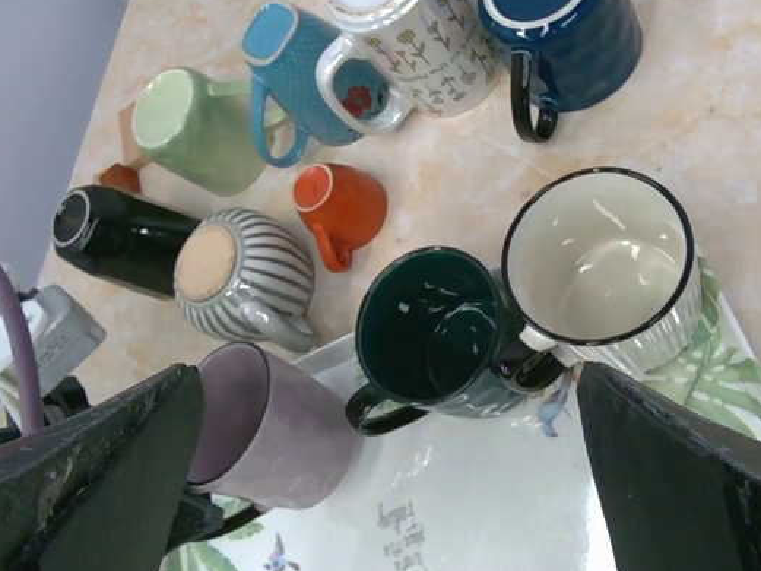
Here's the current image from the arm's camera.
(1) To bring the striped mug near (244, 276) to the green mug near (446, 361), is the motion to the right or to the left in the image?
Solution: right
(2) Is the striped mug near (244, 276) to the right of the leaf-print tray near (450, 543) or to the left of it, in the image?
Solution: left
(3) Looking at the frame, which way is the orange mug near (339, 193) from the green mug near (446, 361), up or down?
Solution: up
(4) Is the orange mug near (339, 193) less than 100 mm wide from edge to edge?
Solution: yes
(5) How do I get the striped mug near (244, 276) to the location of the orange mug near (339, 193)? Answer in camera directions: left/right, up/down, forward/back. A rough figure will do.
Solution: right by 66 mm, up by 60 mm and forward by 9 mm
